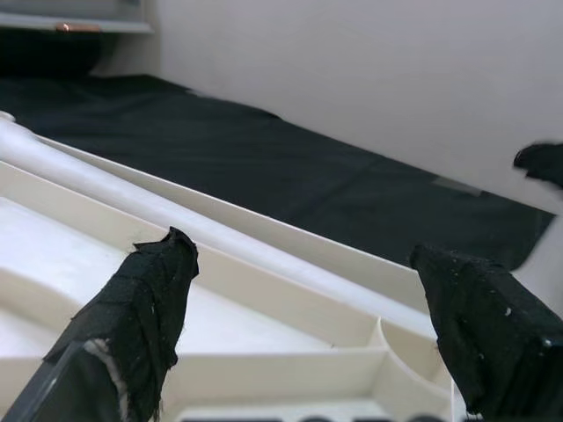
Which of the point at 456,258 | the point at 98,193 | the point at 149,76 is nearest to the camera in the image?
the point at 456,258

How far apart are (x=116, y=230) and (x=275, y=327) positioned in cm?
12.4

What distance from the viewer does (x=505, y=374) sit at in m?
0.066

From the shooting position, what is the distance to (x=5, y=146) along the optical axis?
0.868 ft

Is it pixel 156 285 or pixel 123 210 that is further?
pixel 123 210

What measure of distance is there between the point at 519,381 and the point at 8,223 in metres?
0.297

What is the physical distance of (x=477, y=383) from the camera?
73 millimetres

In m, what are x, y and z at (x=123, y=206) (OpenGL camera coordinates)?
(-0.110, 0.005, -0.240)

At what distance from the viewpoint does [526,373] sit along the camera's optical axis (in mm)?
63

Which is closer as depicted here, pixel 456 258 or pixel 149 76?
pixel 456 258

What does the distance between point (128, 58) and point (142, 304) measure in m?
0.881

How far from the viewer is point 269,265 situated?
0.224m

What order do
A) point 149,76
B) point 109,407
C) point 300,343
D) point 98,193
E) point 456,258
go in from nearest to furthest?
1. point 109,407
2. point 456,258
3. point 300,343
4. point 98,193
5. point 149,76

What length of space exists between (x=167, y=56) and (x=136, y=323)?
2.668 ft

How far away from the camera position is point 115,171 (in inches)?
10.52

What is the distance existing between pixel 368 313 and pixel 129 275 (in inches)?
6.00

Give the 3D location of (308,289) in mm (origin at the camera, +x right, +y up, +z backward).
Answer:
(13, -45, -212)

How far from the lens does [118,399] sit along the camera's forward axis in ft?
0.203

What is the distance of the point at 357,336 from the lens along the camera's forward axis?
199 mm

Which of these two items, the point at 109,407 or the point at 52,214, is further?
the point at 52,214

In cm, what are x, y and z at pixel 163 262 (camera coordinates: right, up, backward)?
(-2.8, -1.1, -8.0)

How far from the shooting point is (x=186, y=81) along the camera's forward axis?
0.760 meters

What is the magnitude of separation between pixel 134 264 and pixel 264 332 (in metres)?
0.145
